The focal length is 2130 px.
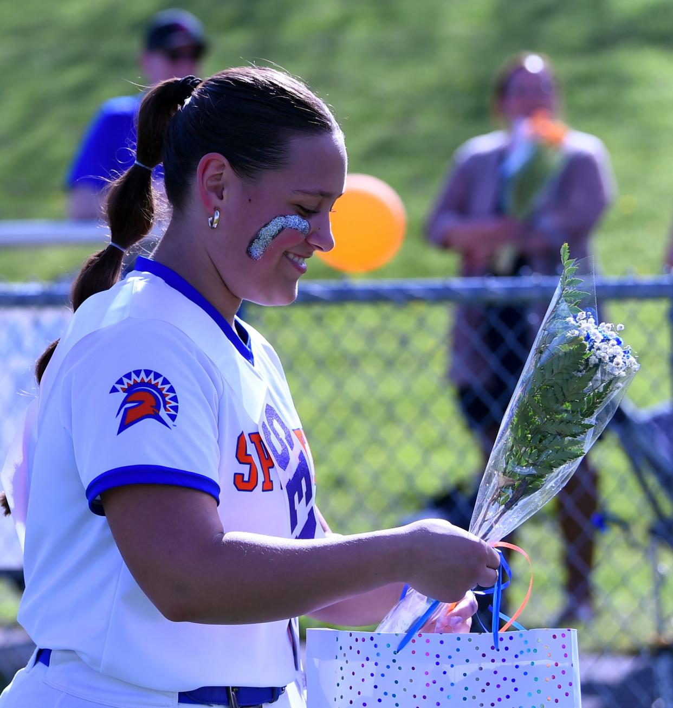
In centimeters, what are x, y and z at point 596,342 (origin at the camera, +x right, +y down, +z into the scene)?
(41, -2, 338)

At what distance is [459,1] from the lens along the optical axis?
100 ft

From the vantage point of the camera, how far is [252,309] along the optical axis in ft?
25.7

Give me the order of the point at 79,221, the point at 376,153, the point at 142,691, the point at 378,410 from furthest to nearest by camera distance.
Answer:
the point at 376,153, the point at 378,410, the point at 79,221, the point at 142,691

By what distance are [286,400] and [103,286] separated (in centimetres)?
43

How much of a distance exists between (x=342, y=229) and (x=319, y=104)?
20.5ft

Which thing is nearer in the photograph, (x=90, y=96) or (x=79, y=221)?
(x=79, y=221)

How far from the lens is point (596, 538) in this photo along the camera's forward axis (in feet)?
29.6

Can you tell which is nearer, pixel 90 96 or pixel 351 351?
pixel 351 351

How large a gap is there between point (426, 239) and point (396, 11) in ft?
68.6

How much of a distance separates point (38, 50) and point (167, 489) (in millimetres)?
28040

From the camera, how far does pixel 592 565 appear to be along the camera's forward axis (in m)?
8.54

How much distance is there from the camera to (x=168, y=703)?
10.5 ft

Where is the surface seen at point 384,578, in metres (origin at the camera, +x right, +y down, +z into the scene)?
(0.07, 0.32, 3.04)

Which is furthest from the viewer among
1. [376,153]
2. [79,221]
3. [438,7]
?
[438,7]

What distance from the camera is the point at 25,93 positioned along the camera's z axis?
28047 mm

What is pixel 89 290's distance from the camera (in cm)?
395

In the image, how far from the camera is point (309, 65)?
2809 centimetres

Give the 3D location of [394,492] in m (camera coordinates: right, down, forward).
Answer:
(0.34, 0.81, 12.39)

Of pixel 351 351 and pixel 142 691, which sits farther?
pixel 351 351

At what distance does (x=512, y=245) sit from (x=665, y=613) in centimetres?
178

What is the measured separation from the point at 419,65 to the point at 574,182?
18304mm

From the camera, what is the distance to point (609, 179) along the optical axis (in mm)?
10000
